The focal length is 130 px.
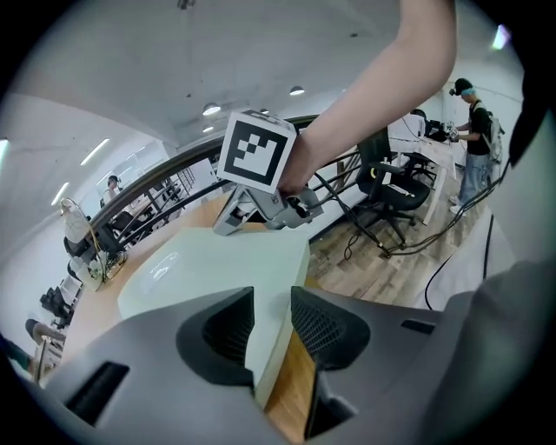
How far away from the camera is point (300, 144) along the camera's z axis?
0.486ft

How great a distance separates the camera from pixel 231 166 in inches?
4.66

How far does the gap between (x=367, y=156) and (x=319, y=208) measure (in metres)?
1.11

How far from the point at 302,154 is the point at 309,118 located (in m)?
0.91

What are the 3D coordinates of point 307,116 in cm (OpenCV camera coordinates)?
(22.2, -75.1, 75.5)

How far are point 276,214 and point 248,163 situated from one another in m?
0.07

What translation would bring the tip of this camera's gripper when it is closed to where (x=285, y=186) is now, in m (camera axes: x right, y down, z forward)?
(0.004, -0.103, 0.063)

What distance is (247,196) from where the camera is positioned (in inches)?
6.32

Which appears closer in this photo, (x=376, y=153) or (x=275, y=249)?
(x=275, y=249)

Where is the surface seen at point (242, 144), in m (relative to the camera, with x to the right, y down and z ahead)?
(-0.031, -0.073, 0.110)

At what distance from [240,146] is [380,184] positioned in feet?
3.40

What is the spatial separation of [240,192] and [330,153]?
0.13 meters

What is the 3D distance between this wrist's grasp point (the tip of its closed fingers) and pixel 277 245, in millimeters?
58

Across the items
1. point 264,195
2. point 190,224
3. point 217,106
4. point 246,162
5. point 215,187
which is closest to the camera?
point 246,162

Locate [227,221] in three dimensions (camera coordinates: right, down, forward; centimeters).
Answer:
(-7.2, -0.2, 18.5)

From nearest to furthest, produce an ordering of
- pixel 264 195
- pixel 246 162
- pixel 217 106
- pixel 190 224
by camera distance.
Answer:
1. pixel 246 162
2. pixel 264 195
3. pixel 190 224
4. pixel 217 106

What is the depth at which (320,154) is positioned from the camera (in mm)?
153

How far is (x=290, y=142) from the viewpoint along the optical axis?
0.367ft

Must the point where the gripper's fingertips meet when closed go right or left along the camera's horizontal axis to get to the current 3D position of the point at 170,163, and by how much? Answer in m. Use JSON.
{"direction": "left", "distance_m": 0.549}

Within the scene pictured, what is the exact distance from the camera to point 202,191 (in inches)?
27.73

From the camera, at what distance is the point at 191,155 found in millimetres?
565

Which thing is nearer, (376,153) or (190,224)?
(190,224)

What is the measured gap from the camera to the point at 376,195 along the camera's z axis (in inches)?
33.03

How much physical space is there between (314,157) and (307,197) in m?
0.06

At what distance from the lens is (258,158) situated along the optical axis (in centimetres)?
11.7
